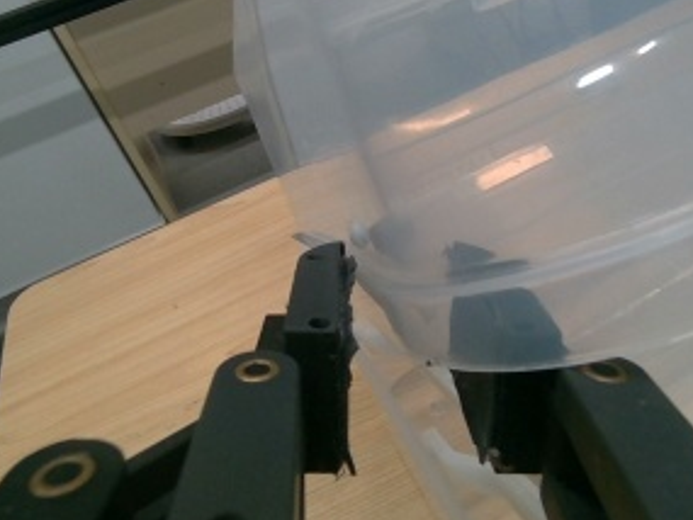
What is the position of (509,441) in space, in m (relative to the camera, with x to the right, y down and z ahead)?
(0.025, 0.028, 0.081)

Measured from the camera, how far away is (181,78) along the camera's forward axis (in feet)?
4.317

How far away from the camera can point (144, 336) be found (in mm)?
375

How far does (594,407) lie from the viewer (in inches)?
2.59

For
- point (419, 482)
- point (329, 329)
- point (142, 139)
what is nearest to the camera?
point (329, 329)

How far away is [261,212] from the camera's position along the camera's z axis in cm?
45.5

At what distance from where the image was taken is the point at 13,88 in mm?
1157

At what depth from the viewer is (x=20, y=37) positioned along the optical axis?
857 millimetres

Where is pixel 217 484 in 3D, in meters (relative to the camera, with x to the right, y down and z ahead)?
(-0.013, 0.022, 0.053)

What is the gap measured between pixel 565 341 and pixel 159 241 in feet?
1.413

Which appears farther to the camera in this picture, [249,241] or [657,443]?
[249,241]

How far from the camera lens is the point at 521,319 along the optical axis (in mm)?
77

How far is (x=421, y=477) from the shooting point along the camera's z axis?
256 mm

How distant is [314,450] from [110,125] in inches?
54.73

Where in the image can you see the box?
(582, 149)

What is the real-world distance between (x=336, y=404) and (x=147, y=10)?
1358 millimetres

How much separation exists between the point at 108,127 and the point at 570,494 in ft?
4.633

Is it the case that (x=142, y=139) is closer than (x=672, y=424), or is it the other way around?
(x=672, y=424)
